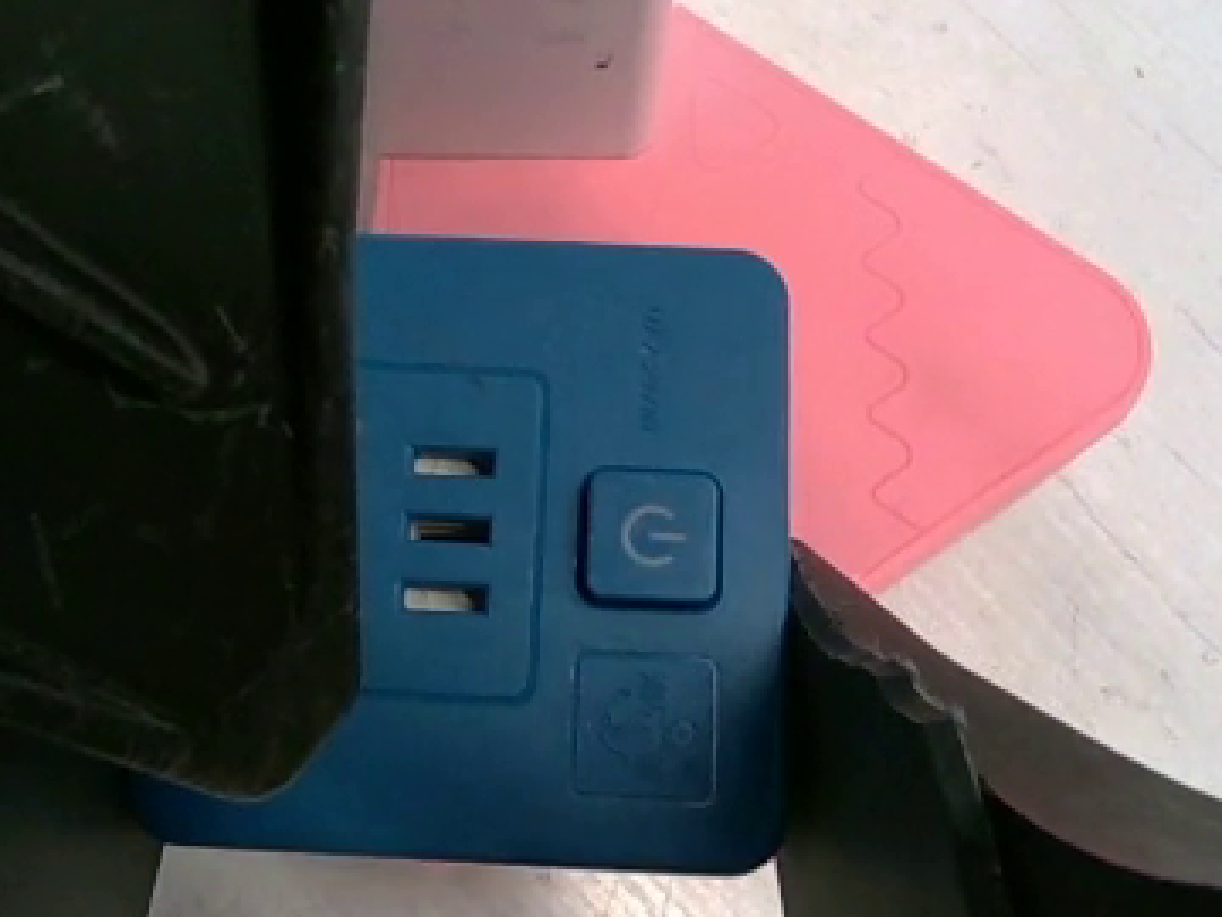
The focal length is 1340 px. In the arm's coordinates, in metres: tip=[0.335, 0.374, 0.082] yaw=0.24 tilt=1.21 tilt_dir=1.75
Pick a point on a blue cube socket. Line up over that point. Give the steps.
Blue cube socket: pixel (571, 405)
Where the gripper would land: (474, 572)
Error right in the image ≈ 0.006 m
Error up in the image ≈ 0.010 m
Image right, in the arm's axes = (cos(yaw), sin(yaw)) = (cos(0.24), sin(0.24)) = (0.971, 0.238)
Image up, in the arm's axes = (-sin(yaw), cos(yaw)) = (-0.238, 0.971)
Move = error right × image right + error up × image up = 0.006 × (0.971, 0.238) + 0.010 × (-0.238, 0.971) = (0.003, 0.011) m
New position = tip + move = (0.335, 0.374) + (0.003, 0.011) = (0.338, 0.385) m
Length of the move = √(0.003² + 0.011²) = 0.011 m
Lined up before moving (within 0.02 m)? 0.011 < 0.02, so yes
